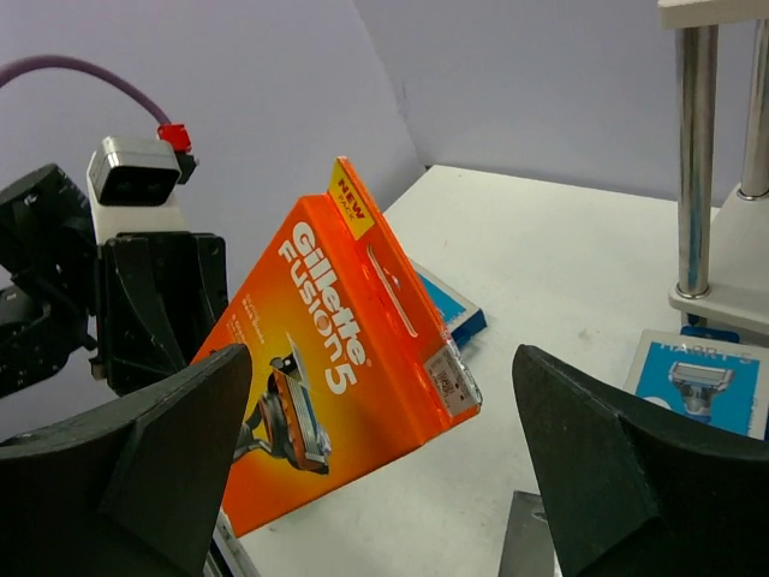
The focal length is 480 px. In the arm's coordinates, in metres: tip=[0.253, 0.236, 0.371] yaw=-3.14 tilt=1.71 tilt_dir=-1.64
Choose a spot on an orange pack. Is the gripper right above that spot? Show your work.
Orange pack: pixel (362, 378)
Going straight down, the gripper lands at: (382, 359)
Error right in the picture ≈ -0.011 m
Error up in the picture ≈ 0.003 m
Picture right, in the arm's axes = (cos(yaw), sin(yaw)) = (cos(-3.14), sin(-3.14)) = (-1.000, -0.002)
Picture up, in the arm's axes = (-sin(yaw), cos(yaw)) = (0.002, -1.000)
Move = error right × picture right + error up × picture up = -0.011 × (-1.000, -0.002) + 0.003 × (0.002, -1.000) = (0.011, -0.003) m
New position = tip + move = (0.253, 0.236) + (0.011, -0.003) = (0.264, 0.233) m
Length of the move = √(0.011² + (-0.003)²) = 0.011 m
Lined up (within 0.02 m)? 0.011 < 0.02, so yes
